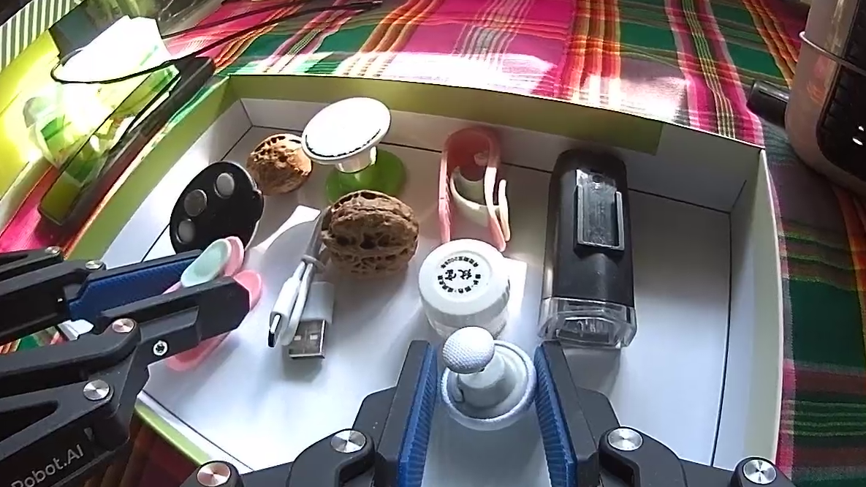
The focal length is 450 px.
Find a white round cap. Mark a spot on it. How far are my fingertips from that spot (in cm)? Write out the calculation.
Where the fingertips would meet: pixel (483, 366), depth ≈ 12.9 cm
White round cap: pixel (461, 274), depth ≈ 12.9 cm
Forward = object depth - fingertip depth = 12.9 - 12.9 = 0.0 cm
Right of the fingertips ≈ -0.6 cm
Down from the fingertips ≈ -2.7 cm
Total distance = √(forward² + right² + down²) = √(0.0² + (-0.6)² + (-2.7)²) = 2.8 cm
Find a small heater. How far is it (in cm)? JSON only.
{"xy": [859, 122], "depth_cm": 13.2}
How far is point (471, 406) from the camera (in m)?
0.109
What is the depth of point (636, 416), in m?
0.117
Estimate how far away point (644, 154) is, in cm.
15.3
